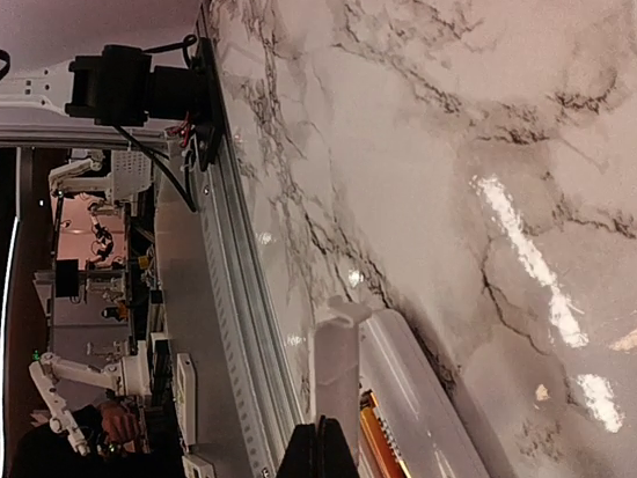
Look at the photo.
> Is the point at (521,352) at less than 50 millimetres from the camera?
no
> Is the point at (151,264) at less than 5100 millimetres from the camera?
yes
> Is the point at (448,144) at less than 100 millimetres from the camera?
no
